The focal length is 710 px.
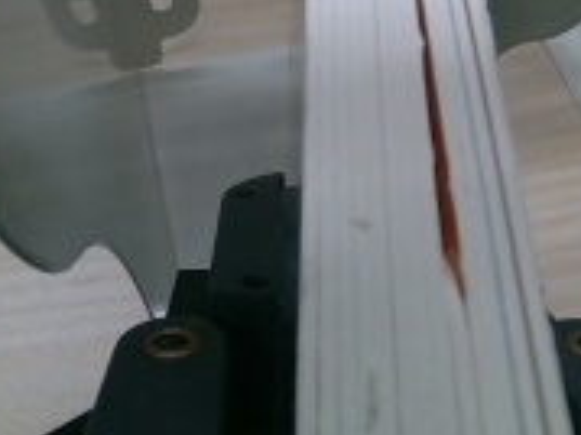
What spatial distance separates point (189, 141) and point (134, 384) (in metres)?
0.15

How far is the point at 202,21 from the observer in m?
0.24

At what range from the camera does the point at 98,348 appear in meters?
0.18

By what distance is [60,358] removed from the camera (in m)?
0.18

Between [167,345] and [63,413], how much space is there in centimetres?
10.7

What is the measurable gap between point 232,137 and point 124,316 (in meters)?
0.06

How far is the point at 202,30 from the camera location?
23.6cm

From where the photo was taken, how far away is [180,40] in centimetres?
23.3

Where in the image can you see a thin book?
(413, 215)

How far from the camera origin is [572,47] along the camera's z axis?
0.23m

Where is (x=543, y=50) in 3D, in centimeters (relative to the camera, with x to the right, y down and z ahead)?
(8.5, -5.6, 23.5)

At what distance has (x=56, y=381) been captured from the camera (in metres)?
0.17

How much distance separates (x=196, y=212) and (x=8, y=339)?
0.194ft

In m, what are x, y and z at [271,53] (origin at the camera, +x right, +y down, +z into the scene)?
(-0.006, -0.054, 0.231)

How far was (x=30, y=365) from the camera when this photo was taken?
0.18m
